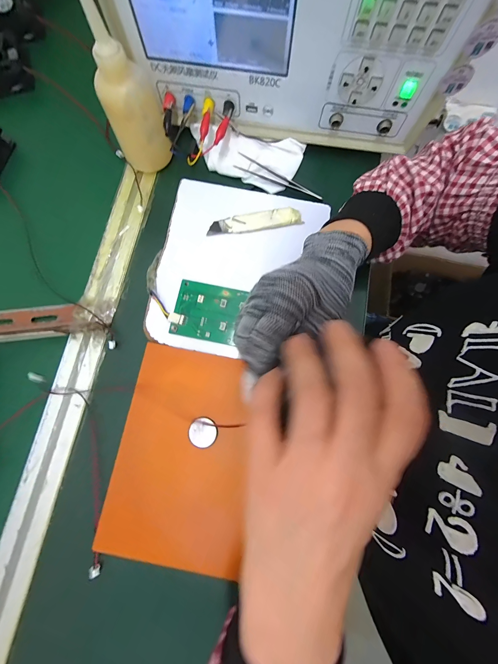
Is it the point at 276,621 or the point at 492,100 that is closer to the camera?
the point at 276,621

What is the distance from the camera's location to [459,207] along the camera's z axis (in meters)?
0.244

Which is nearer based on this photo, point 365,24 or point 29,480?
point 365,24

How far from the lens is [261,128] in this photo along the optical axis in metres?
0.341

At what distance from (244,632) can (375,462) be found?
0.371 ft

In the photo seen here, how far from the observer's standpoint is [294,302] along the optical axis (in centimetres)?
17.7

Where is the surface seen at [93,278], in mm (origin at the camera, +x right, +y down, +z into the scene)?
(-193, -66, 319)

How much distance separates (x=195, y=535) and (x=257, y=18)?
1.623 feet

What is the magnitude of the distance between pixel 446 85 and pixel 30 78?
0.546m

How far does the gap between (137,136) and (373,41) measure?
0.860 ft

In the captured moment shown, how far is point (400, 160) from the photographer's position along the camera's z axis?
253mm

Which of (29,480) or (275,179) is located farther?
(275,179)

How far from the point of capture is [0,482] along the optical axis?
0.338 m

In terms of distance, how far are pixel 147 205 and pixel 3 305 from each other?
0.319m

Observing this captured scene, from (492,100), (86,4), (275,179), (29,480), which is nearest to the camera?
(86,4)

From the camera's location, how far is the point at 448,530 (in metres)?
0.157

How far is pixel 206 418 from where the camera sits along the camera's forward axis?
0.267m

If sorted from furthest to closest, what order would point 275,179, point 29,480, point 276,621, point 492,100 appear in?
point 492,100
point 275,179
point 29,480
point 276,621

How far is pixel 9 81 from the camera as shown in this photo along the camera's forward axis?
372 mm

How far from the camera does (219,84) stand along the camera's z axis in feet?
0.984

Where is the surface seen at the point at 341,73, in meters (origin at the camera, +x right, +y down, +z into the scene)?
(0.097, -0.273, 0.271)

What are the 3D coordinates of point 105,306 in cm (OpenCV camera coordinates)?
(-17.4, -3.1, 31.0)

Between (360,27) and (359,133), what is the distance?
10.6 cm
